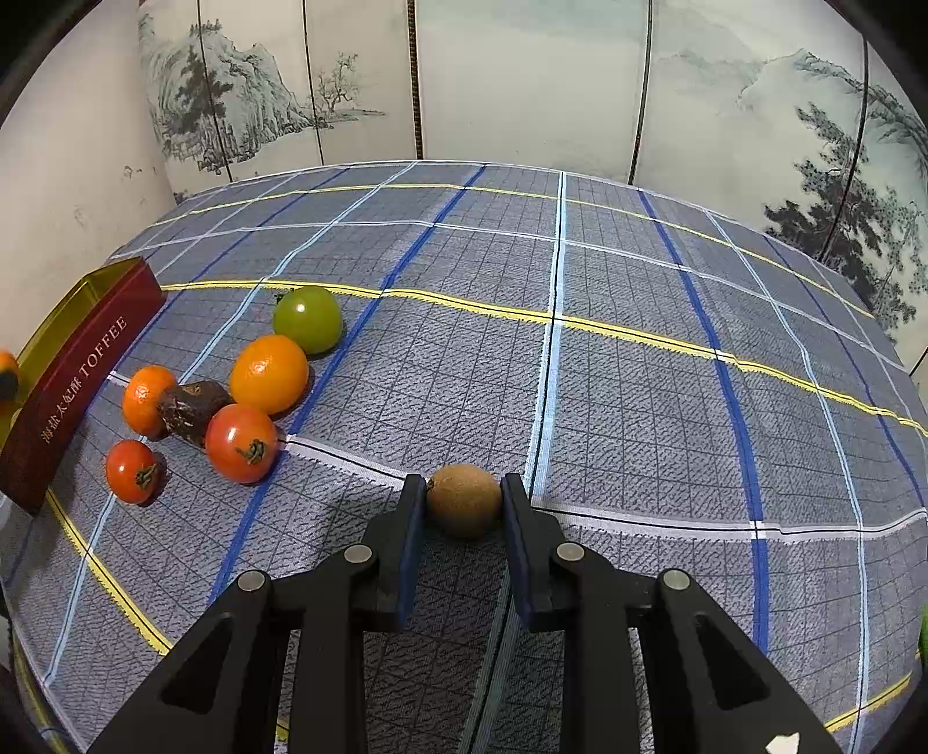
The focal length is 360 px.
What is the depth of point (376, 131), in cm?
74.5
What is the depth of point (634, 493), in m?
0.125
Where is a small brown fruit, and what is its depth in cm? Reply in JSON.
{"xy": [464, 499], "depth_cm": 10.6}
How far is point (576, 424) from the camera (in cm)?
14.7
